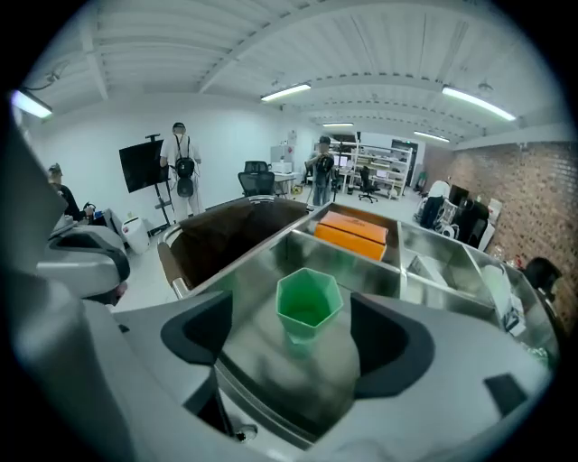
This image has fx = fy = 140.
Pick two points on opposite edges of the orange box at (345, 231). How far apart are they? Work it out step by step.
Real size ≈ 14.7 cm
Edge pixels: (319, 223), (386, 245)
Apparent size = √((386 - 319)² + (245 - 223)²) = 71 px
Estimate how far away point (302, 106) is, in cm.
341.8
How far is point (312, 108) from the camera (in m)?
3.437
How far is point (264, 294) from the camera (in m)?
0.234
